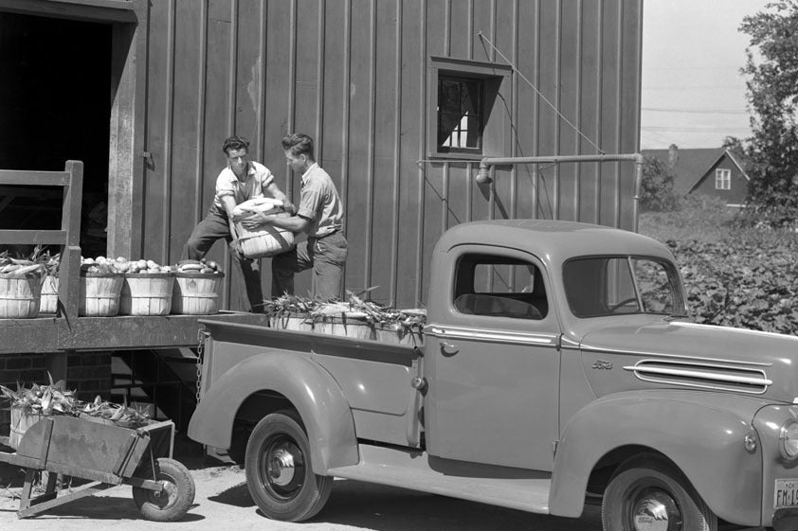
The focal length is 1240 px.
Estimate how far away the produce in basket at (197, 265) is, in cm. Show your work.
Opposite edges: (172, 267), (221, 268)
Physical size: about 35.0 cm
Apparent size = sqrt((221 - 172)^2 + (268 - 267)^2) = 49 px
Distance from the camera = focal length * physical size / apparent size = 1240 * 35.0 / 49 = 885.7 cm
